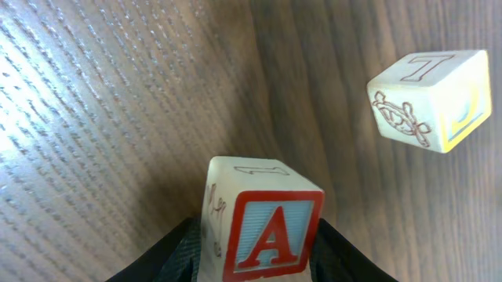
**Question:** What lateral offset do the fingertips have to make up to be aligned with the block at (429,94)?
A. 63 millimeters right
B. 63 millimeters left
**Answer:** A

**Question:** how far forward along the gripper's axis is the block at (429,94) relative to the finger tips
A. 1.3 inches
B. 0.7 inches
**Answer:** B

